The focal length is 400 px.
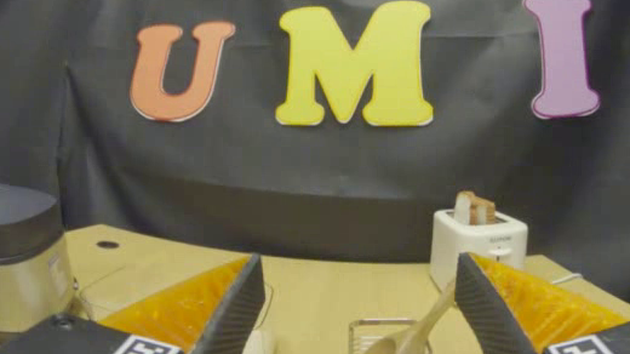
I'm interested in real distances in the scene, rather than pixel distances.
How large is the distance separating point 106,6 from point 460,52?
3.741 feet

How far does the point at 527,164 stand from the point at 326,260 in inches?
19.52

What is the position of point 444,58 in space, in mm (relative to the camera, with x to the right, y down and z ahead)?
(270, -277, 770)

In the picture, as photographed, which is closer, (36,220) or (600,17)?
(36,220)

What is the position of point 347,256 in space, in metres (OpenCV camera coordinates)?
(0.069, 0.202, 0.879)

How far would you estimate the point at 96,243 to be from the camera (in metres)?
0.888

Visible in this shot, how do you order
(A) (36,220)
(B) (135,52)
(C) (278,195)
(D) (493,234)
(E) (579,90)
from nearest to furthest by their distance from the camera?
(A) (36,220) → (D) (493,234) → (E) (579,90) → (C) (278,195) → (B) (135,52)

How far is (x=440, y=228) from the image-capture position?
2.361ft

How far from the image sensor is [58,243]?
417mm

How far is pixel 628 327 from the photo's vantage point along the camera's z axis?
70mm

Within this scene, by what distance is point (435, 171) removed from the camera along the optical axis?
78.8cm

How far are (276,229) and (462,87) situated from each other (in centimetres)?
54.0

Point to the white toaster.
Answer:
(479,244)

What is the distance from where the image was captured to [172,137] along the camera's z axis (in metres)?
0.993

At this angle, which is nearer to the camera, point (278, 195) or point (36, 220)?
point (36, 220)

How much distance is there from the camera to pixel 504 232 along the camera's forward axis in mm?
563

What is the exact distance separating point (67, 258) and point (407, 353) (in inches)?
16.77

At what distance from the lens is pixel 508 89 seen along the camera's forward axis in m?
0.723
